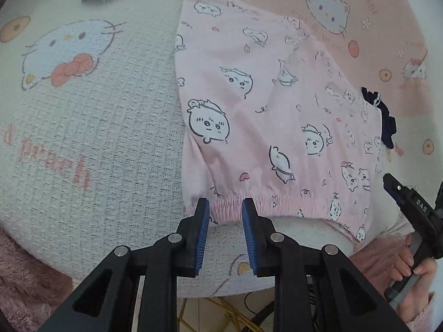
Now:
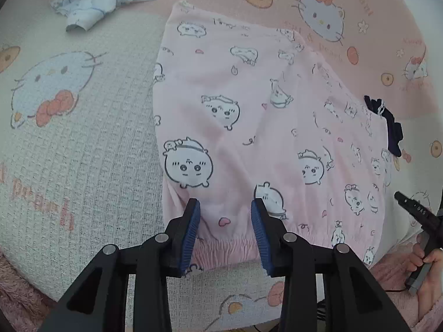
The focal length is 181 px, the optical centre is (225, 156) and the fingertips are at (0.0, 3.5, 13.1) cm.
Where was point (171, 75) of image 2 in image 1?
[191, 46]
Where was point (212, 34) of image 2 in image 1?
[226, 15]
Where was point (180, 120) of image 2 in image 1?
[202, 84]
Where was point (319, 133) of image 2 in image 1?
[320, 112]
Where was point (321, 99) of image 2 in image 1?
[322, 83]
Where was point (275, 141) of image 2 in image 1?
[281, 113]
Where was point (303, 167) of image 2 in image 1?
[305, 139]
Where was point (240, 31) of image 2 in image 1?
[251, 14]
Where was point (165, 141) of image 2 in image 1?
[189, 99]
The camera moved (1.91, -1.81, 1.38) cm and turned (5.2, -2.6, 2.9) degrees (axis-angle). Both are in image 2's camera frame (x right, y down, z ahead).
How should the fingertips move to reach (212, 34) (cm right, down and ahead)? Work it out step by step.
Match in image 1: (226, 15)
Lens distortion: large, but it has little effect on this depth
Without the rotation = (226, 15) rotated by (-5.2, 2.6, -2.9) degrees = (228, 40)
Shift in x = 228 - 212 = 16 px
Pixels from centre = 228 - 225 = 3 px
Depth = (focal length * move right - pixels from centre * move ahead) / shift = (181 * 1.91 - 3 * 1.38) / 16 = (345.71 - 4.14) / 16 = 341.57 / 16 = 21.3 cm
Right of the camera: about -2.0 cm
Down from the camera: about -17.3 cm
From the fingertips = (right, down, depth) - fingertips = (-2.0, -17.3, 21.3) - (0.0, 3.5, 13.1) = (-2.0, -20.8, 8.2) cm
Between the fingers? no
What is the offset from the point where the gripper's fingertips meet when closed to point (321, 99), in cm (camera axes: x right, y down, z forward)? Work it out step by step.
Match in image 1: (322, 83)
Lens distortion: too large to triangulate
Depth by eye: about 25.1 cm
Right of the camera: about 15.5 cm
Down from the camera: about -9.2 cm
From the fingertips = (right, down, depth) - fingertips = (15.5, -9.2, 25.1) - (0.0, 3.5, 13.1) = (15.5, -12.7, 12.0) cm
Between the fingers? no
